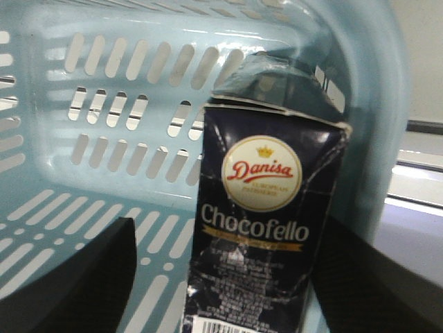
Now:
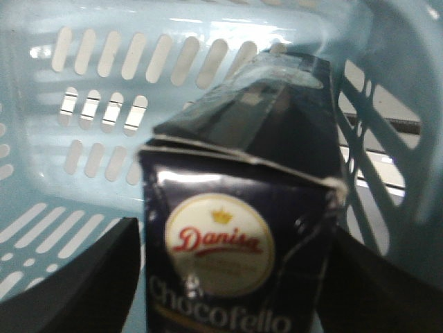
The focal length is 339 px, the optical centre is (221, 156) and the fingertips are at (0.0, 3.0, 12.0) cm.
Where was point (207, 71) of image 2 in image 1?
[200, 74]
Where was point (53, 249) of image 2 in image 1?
[60, 227]
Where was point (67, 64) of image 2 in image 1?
[78, 66]
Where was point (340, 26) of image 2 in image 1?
[310, 36]
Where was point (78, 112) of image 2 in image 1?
[86, 108]
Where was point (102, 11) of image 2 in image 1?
[111, 20]
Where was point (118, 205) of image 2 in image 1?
[117, 193]
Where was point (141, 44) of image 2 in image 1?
[144, 50]
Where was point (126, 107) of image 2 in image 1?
[129, 105]
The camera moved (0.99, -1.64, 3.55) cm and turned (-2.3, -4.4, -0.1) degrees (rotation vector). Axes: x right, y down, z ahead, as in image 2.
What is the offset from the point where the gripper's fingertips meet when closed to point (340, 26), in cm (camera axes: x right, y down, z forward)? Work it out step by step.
In image 1: (310, 36)
Lens distortion: small
Without the rotation = (310, 36) rotated by (2.3, 4.4, 0.1) degrees = (340, 18)
Parallax in y = 18 − 26 = -8 px, too small to triangulate
Depth by eye ≈ 19.8 cm
Right of the camera = (x − centre x) × depth ÷ focal length = (340 − 221) × 19.8 ÷ 339 = 7.0 cm
Down from the camera = (y − centre y) × depth ÷ focal length = (26 − 156) × 19.8 ÷ 339 = -7.6 cm
From the fingertips = (right, down, depth) − fingertips = (7.0, -7.6, 19.8) − (0.0, 3.0, 12.0) = (7.0, -10.6, 7.8) cm
Would the fingertips close on that exact spot? no
